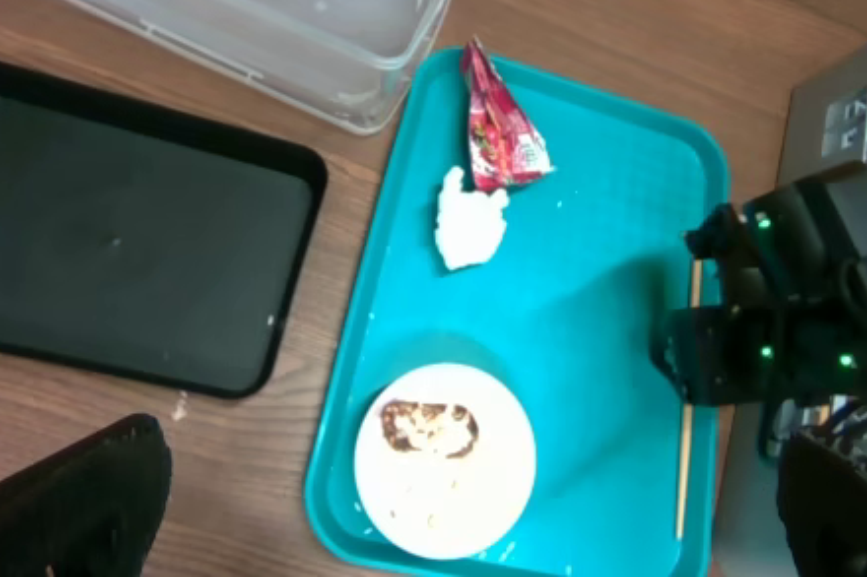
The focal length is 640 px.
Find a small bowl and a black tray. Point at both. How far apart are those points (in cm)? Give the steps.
Small bowl: pixel (442, 501), depth ≈ 43.5 cm
Black tray: pixel (77, 223), depth ≈ 44.6 cm
Offset in the image plane ≈ 31.9 cm
Depth offset = 44.6 − 43.5 = 1.1 cm
Total distance = √(offset in the image plane² + depth offset²) = √(31.9² + 1.1²) = 31.9 cm
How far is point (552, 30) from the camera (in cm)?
61.6
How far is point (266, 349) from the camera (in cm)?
45.3
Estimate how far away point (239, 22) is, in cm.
45.5
